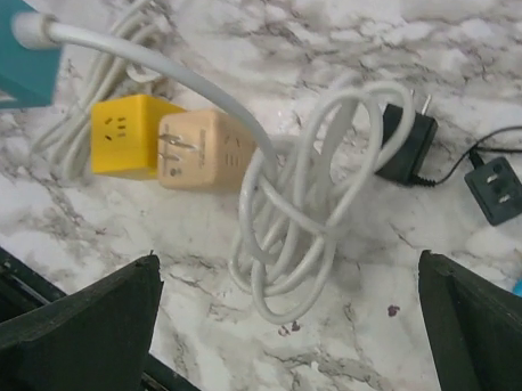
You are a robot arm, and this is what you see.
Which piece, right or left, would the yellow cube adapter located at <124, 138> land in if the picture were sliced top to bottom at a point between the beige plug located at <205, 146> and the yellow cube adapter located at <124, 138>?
Left
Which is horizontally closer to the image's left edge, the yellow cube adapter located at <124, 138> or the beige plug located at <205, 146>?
The yellow cube adapter
